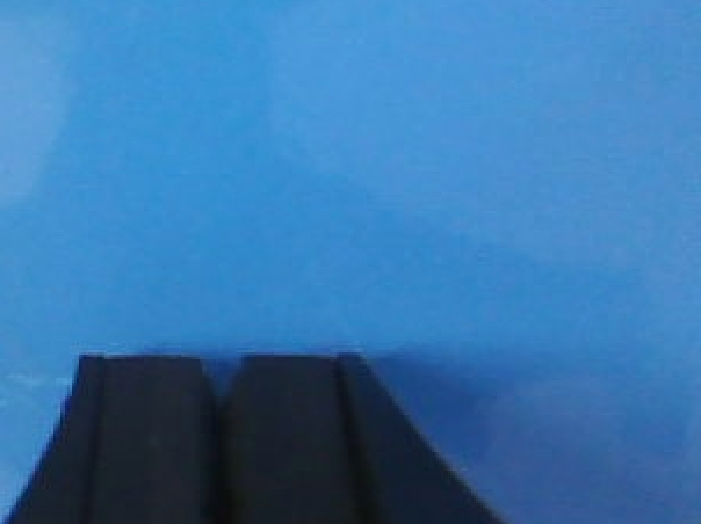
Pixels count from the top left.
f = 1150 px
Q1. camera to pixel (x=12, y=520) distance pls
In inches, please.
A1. 3.4 inches.

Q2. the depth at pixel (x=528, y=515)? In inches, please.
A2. 5.1 inches.

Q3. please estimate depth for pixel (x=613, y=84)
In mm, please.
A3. 123 millimeters.

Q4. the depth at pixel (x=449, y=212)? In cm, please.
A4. 12.3 centimeters.

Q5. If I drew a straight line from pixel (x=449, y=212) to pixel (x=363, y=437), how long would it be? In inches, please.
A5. 1.3 inches.

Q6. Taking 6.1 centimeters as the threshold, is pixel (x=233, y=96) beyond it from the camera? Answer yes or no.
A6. Yes.

